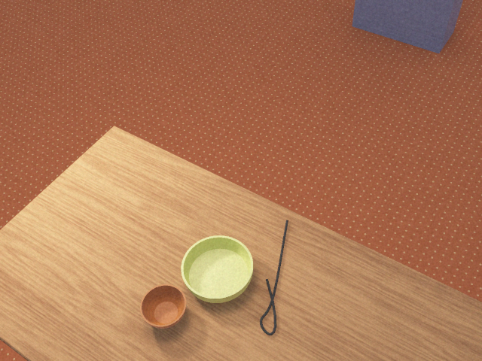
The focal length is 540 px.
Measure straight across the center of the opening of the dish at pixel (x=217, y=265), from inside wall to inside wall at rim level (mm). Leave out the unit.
130
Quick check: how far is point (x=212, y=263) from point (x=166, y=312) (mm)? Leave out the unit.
132
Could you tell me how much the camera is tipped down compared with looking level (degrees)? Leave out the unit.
51
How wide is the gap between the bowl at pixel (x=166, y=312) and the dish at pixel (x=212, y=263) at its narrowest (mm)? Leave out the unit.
13
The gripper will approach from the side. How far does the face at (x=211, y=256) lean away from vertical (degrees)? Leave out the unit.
90
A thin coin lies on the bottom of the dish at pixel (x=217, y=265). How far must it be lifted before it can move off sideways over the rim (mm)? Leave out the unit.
31
